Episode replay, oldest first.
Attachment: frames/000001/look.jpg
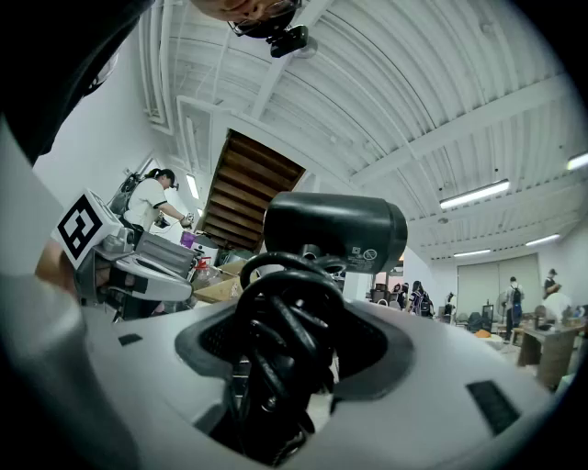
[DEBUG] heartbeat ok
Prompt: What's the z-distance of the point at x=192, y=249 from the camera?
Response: approximately 1.57 m

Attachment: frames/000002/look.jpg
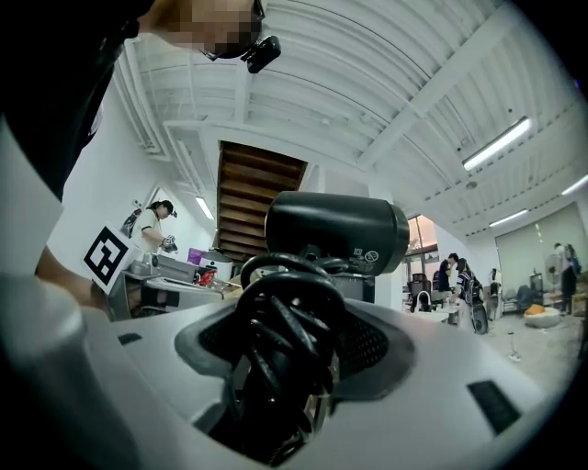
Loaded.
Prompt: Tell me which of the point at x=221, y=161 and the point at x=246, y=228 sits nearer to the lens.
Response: the point at x=221, y=161

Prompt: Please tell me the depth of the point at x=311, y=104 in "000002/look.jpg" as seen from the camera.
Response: approximately 1.17 m

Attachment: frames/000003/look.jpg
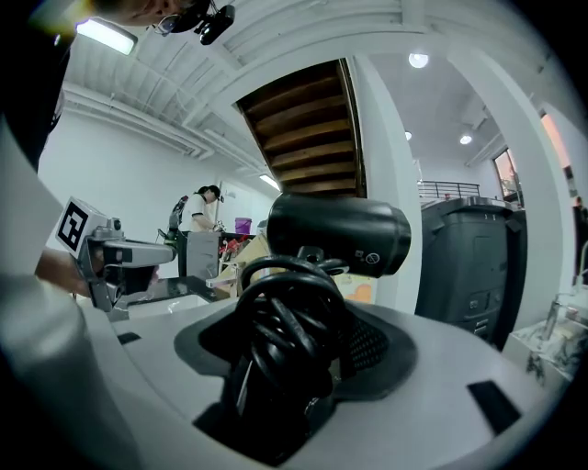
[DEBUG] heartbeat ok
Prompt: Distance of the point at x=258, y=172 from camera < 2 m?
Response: no

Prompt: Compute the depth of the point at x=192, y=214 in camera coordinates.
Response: approximately 1.29 m

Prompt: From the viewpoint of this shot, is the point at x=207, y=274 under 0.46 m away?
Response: no

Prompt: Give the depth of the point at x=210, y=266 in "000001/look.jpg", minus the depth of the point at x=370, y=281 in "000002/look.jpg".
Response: -0.46 m

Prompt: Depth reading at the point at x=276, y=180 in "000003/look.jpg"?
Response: approximately 2.14 m

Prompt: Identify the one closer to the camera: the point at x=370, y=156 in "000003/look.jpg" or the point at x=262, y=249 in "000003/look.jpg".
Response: the point at x=262, y=249 in "000003/look.jpg"

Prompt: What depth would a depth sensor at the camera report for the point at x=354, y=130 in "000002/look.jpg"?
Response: approximately 1.38 m

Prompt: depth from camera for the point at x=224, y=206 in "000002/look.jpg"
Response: approximately 2.30 m

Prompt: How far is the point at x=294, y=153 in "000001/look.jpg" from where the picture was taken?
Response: approximately 1.66 m

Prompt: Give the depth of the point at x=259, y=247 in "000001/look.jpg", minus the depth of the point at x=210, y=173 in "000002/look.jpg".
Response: 1.02 m

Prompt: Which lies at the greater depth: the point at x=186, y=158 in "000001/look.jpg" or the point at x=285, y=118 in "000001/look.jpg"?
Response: the point at x=186, y=158 in "000001/look.jpg"

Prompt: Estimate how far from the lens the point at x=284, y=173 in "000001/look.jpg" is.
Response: approximately 2.09 m

